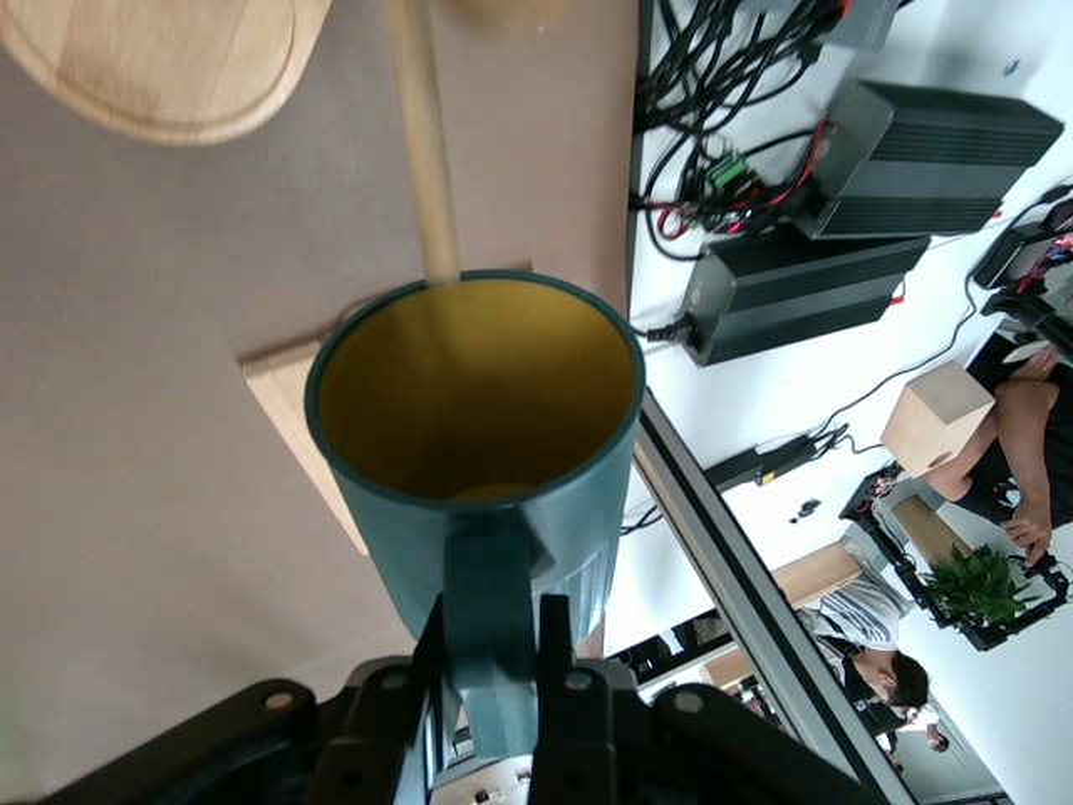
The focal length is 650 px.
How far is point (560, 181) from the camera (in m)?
0.48
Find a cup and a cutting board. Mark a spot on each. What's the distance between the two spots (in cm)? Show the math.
Cup: pixel (475, 403), depth ≈ 21.3 cm
Cutting board: pixel (161, 71), depth ≈ 32.0 cm
Offset in the image plane ≈ 23.6 cm
Depth offset = 32.0 − 21.3 = 10.7 cm
Total distance = √(offset in the image plane² + depth offset²) = √(23.6² + 10.7²) = 25.9 cm
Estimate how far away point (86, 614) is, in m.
0.65
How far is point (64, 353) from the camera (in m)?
0.42
